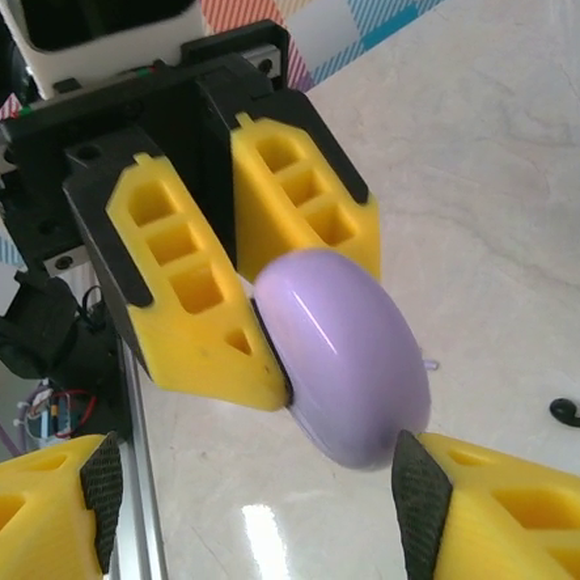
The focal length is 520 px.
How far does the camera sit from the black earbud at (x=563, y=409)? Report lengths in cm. 32.6 centimeters
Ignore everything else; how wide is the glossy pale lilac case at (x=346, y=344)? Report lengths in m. 0.025 meters
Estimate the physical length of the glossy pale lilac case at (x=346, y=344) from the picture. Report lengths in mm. 45 millimeters
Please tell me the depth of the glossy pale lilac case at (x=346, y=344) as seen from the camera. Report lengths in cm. 9.3 centimeters
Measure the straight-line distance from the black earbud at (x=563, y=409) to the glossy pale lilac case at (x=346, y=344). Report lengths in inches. 12.1 inches
